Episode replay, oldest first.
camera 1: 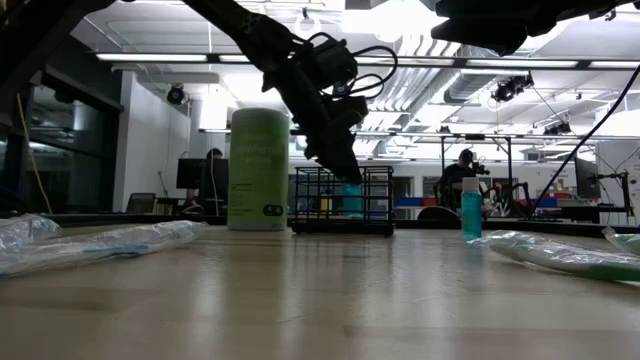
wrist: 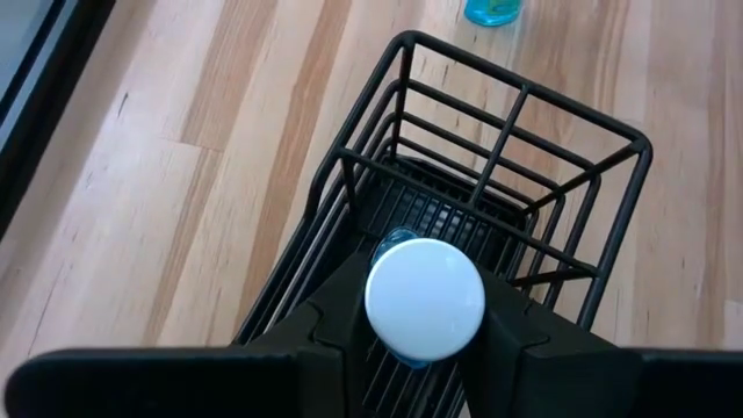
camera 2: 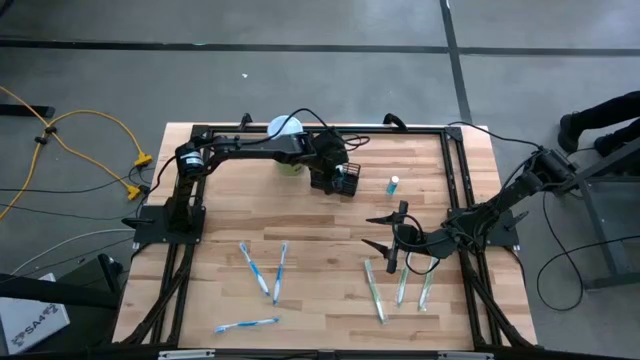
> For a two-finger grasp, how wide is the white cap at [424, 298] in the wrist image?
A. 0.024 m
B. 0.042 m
A.
